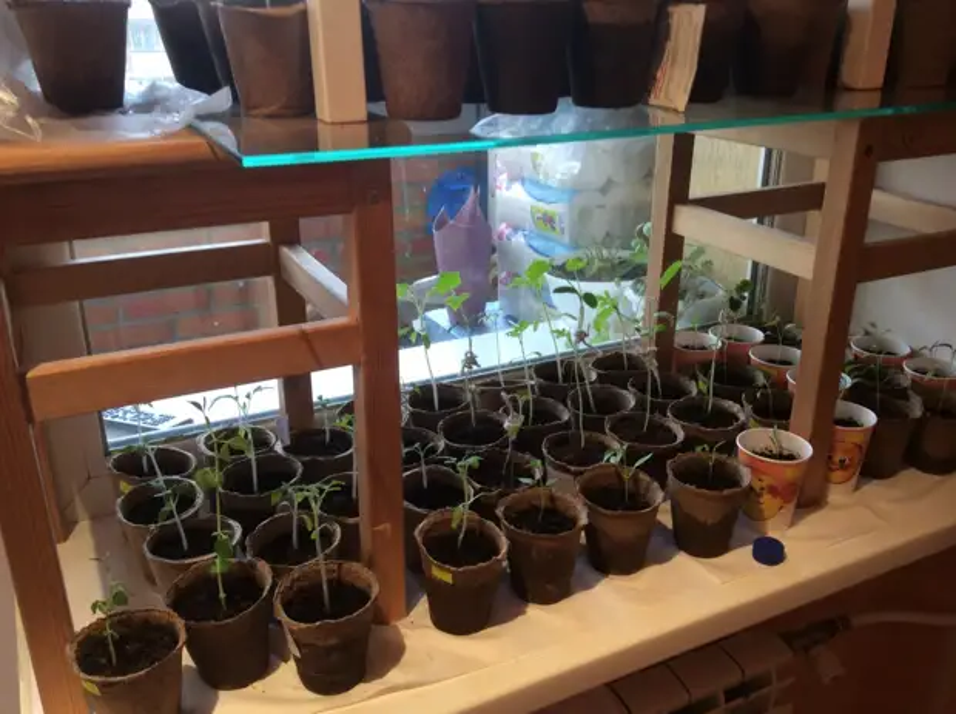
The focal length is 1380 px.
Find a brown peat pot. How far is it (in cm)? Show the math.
Position in the image: (329, 628)
Opposite edges: (327, 562), (330, 693)
Size in the image = sqrt((330 - 327)^2 + (693 - 562)^2) = 131 px
Actual size ≈ 10.1 cm
Depth = focal length * actual size / size in the image = 1380 * 10.1 / 131 = 106.4 cm
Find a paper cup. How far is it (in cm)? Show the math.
Position in the image: (771, 478)
Opposite edges: (771, 429), (771, 532)
Size in the image = 532 - 429 = 103 px
Actual size ≈ 9.2 cm
Depth = focal length * actual size / size in the image = 1380 * 9.2 / 103 = 123.3 cm
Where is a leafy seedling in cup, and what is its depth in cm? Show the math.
Position in the image: (421, 309)
Opposite edges: (435, 410), (440, 273)
Size in the image = sqrt((440 - 435)^2 + (410 - 273)^2) = 137 px
Actual size ≈ 12.5 cm
Depth = focal length * actual size / size in the image = 1380 * 12.5 / 137 = 125.9 cm
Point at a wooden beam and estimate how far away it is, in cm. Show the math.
Position in the image: (378, 383)
Opposite edges: (369, 165), (387, 619)
Size in the image = sqrt((387 - 369)^2 + (619 - 165)^2) = 454 px
Actual size ≈ 34.4 cm
Depth = focal length * actual size / size in the image = 1380 * 34.4 / 454 = 104.6 cm
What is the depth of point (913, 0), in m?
1.154
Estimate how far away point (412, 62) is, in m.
1.023
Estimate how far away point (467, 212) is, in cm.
147.5
